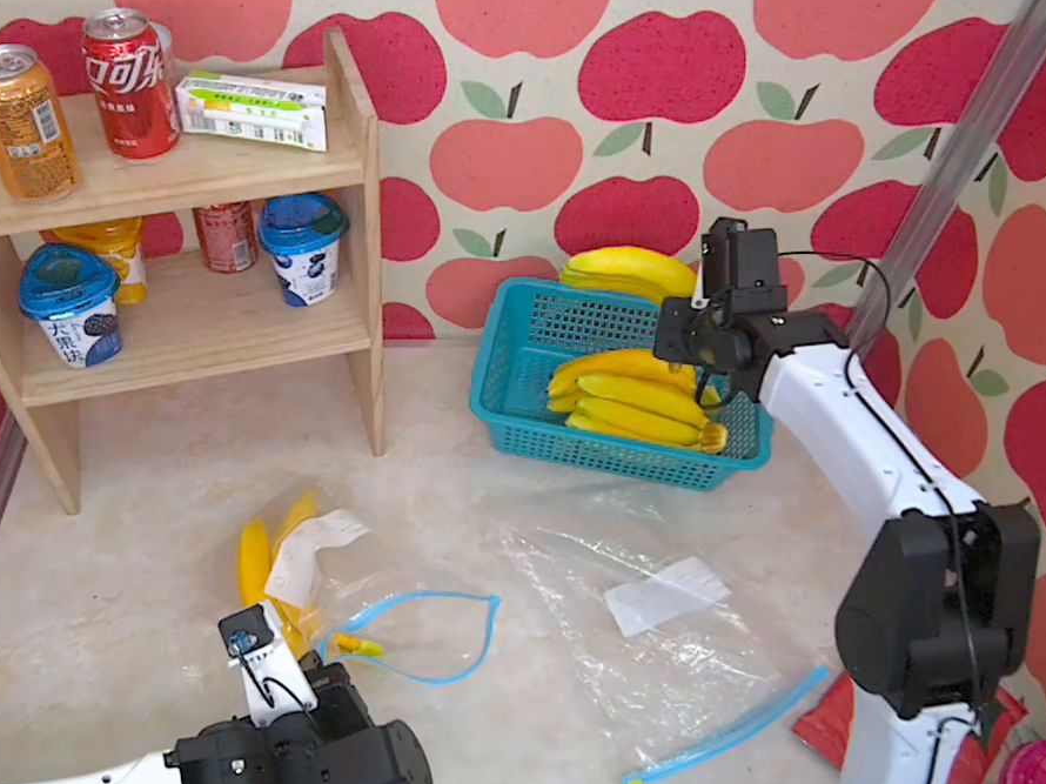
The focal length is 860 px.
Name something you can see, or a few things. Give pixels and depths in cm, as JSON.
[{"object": "orange soda can", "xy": [17, 95], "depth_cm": 66.8}, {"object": "green white box", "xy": [222, 108], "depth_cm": 78.3}, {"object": "red cola can", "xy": [136, 104], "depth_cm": 74.8}, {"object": "yellow yogurt cup", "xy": [118, 241], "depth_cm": 90.5}, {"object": "wooden shelf", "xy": [194, 328], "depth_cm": 97.4}, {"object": "small red can", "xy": [227, 235], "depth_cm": 96.2}]
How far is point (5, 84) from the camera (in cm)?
66.8
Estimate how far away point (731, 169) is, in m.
1.063
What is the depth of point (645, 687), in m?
0.886
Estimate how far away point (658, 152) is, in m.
1.055
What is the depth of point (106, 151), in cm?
78.5
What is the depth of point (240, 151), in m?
0.798
